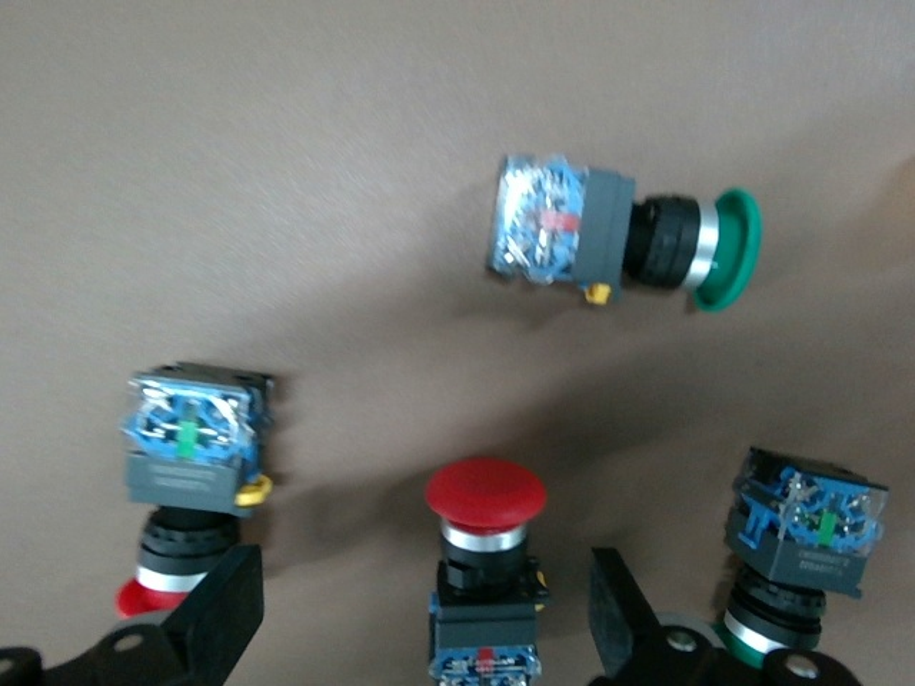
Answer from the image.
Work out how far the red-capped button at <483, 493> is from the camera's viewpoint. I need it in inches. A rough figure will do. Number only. 7
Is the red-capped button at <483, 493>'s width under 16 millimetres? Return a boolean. False
